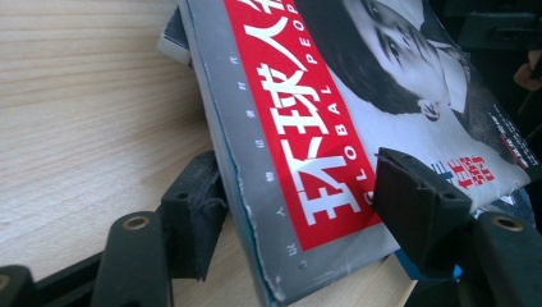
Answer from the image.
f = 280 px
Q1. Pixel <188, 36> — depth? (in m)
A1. Maybe 0.087 m.

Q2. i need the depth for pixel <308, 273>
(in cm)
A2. Somewhere near 7.5 cm.

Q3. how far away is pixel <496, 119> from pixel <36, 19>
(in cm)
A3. Roughly 31.6 cm in a straight line.

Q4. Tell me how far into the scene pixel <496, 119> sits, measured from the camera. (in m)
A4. Pixel <496, 119> sits about 0.229 m away.

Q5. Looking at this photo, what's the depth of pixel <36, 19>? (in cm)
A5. 13.0 cm or so.

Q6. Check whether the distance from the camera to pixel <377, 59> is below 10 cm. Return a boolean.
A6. false

